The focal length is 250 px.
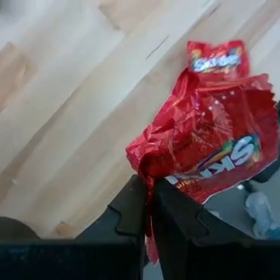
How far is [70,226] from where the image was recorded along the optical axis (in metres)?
0.297

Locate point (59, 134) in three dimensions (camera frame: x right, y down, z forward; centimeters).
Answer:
(-9.2, -0.7, 28.3)

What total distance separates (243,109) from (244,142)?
14 millimetres

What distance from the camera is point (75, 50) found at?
0.902ft

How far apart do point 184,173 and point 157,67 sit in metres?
0.209

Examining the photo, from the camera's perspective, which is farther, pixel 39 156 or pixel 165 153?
pixel 39 156

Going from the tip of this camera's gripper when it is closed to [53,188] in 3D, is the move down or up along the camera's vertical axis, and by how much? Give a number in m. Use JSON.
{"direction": "down", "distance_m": 0.037}

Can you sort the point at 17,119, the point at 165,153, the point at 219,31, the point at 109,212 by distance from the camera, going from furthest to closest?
the point at 219,31 → the point at 17,119 → the point at 165,153 → the point at 109,212

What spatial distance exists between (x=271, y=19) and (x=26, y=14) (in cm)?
28.1

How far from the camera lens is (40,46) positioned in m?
0.269

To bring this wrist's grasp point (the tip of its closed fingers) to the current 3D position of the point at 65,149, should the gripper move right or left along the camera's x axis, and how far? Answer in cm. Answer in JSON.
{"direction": "left", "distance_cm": 9.0}

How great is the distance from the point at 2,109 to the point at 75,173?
4.25 inches

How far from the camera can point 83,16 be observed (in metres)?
0.272

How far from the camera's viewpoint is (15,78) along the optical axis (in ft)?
0.881

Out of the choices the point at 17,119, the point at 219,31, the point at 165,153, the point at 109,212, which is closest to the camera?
the point at 109,212

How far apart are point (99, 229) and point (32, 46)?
10.40 inches

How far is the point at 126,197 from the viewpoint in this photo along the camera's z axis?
82mm

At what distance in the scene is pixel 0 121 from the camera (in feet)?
0.889

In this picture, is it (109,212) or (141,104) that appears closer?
(109,212)

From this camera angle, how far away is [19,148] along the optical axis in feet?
0.911

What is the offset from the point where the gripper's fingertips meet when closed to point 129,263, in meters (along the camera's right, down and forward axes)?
(-0.005, -0.003, -0.074)

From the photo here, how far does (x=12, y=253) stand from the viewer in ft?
0.111

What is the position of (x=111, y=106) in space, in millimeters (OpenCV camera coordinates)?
(-33, -38, 288)

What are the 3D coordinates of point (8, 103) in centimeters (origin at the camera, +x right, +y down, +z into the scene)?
(-14.6, -4.0, 27.0)

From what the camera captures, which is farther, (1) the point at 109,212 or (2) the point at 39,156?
(2) the point at 39,156

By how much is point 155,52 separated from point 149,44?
0.42 inches

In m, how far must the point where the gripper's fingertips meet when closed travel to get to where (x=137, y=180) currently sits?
0.012
